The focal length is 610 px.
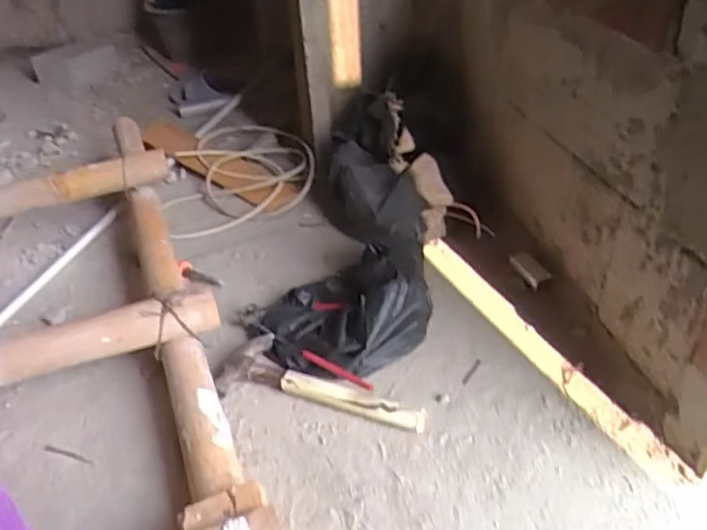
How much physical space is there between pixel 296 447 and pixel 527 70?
60.1cm

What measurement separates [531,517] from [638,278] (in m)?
0.297

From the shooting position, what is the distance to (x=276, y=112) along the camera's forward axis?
1362 mm

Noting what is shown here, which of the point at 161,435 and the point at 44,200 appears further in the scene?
the point at 44,200

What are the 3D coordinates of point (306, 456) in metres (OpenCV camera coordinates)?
(-0.056, 0.228, 0.733)

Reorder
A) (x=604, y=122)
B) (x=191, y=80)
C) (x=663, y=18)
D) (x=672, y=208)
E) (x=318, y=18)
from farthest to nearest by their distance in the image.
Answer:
1. (x=191, y=80)
2. (x=318, y=18)
3. (x=604, y=122)
4. (x=672, y=208)
5. (x=663, y=18)

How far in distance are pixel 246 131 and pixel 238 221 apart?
32.1cm

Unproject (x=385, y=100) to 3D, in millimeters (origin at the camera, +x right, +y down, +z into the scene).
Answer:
(52, -268, 1000)

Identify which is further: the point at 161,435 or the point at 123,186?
the point at 123,186

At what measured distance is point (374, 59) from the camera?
1.073m

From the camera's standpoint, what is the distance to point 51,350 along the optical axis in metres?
0.762

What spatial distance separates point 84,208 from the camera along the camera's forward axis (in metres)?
1.212

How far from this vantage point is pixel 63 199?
1.045 m

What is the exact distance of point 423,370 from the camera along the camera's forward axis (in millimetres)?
824

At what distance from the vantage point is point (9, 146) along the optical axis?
4.907 ft

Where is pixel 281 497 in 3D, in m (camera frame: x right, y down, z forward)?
(-0.081, 0.263, 0.696)

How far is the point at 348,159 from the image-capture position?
105.7 cm

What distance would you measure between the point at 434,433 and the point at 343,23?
2.220 feet

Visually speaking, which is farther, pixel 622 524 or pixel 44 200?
pixel 44 200

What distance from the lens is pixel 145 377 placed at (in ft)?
2.870

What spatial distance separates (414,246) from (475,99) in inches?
10.09

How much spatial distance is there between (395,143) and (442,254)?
19.9cm

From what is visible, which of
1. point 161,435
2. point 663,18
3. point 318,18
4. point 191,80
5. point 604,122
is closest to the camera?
point 663,18
